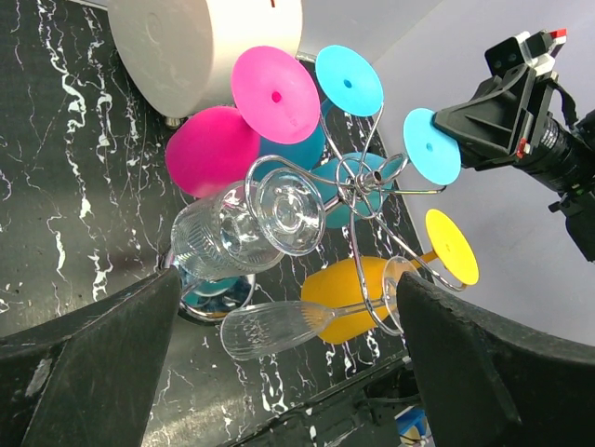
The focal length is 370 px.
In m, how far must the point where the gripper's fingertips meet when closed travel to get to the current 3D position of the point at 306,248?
0.081

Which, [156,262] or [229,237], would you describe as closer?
[229,237]

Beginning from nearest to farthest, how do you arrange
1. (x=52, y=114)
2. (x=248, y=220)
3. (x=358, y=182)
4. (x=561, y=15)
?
(x=248, y=220) → (x=358, y=182) → (x=52, y=114) → (x=561, y=15)

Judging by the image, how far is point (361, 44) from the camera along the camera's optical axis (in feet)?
3.114

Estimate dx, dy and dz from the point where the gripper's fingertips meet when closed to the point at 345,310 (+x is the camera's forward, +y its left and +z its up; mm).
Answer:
(152, -47, -51)

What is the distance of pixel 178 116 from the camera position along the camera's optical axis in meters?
0.540

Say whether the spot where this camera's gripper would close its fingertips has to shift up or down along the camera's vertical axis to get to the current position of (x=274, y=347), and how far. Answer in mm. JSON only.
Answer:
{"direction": "down", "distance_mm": 98}

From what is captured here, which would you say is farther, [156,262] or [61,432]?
[156,262]

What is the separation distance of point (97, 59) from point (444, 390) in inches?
25.83

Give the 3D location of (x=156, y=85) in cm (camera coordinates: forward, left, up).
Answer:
(53.4, 19.8, 20.8)

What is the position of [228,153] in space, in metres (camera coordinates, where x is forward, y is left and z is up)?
(0.328, 0.056, 0.065)

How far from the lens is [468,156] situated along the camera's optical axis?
37.3cm

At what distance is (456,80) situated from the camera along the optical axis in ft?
2.792

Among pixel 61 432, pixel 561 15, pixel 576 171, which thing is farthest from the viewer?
pixel 561 15

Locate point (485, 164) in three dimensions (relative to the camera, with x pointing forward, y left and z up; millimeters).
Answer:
(377, -203, 64)

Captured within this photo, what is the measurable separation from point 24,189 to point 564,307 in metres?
0.932

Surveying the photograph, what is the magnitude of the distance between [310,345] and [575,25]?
757mm

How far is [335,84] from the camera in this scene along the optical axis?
0.328 m

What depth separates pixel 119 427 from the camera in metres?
0.098

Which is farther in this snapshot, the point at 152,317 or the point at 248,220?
the point at 248,220

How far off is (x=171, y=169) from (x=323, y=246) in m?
0.382

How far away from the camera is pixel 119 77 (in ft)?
1.893

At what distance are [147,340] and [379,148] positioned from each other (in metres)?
0.912

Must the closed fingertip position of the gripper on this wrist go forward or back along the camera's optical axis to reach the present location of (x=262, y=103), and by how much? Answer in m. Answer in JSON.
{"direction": "forward", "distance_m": 0.113}

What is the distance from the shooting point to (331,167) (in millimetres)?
307

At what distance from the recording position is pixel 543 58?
37.7cm

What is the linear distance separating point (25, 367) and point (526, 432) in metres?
0.092
